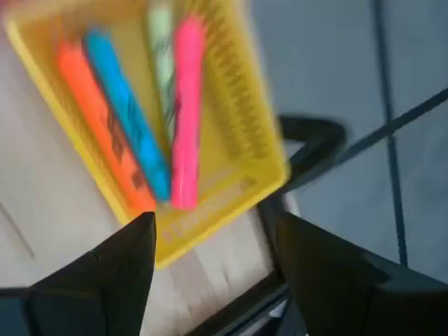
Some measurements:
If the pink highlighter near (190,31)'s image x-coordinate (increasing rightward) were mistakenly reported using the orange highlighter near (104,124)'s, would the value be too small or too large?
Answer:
Too small
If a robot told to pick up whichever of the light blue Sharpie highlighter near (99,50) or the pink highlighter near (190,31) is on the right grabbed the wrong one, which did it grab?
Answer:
The light blue Sharpie highlighter
